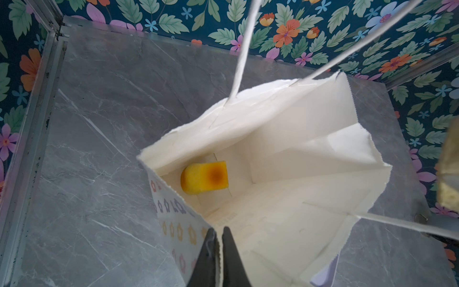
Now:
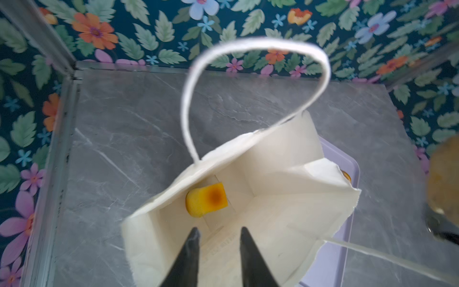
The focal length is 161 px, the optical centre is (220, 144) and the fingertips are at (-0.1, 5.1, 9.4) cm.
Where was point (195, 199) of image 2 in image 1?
[194, 174]
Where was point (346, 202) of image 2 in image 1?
[375, 179]
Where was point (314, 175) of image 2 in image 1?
[336, 150]
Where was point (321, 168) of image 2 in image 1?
[348, 140]
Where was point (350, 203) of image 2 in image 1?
[380, 179]
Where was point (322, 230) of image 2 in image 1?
[351, 206]
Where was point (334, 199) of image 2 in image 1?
[360, 177]
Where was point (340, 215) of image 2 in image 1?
[369, 192]
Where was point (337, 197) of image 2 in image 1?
[363, 174]
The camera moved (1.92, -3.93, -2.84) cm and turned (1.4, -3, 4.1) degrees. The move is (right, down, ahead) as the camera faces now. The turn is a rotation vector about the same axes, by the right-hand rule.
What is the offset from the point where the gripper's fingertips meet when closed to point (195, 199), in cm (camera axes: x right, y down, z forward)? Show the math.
In image 1: (194, 174)
Lens distortion: small, but non-square pixels can throw off triangulation
Depth by eye ≈ 31.0 cm
Right of the camera ≈ -4.8 cm
Down from the camera ≈ 9.9 cm
Offset = (right, down, depth) − fingertips = (-4.8, 9.9, 31.0) − (-0.1, 5.1, 9.4) = (-4.7, 4.8, 21.6) cm
Between the fingers? no
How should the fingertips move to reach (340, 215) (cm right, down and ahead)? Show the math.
In image 1: (369, 192)
Lens distortion: small
Without the rotation = (369, 192) rotated by (-1.4, 3, -4.1) degrees = (390, 187)
Parallax in x = 390 − 340 = 50 px
Pixels from centre = 390 − 220 = 170 px
Depth = (focal length × move right − pixels from centre × move ahead) ÷ parallax = (161 × 1.92 − 170 × (-2.84)) ÷ 50 = (309.12 − (-482.8)) ÷ 50 = 791.92 ÷ 50 = 15.8 cm
Right of the camera ≈ 11.9 cm
Down from the camera ≈ 6.5 cm
Offset = (right, down, depth) − fingertips = (11.9, 6.5, 15.8) − (-0.1, 5.1, 9.4) = (12.0, 1.4, 6.4) cm
Between the fingers? no
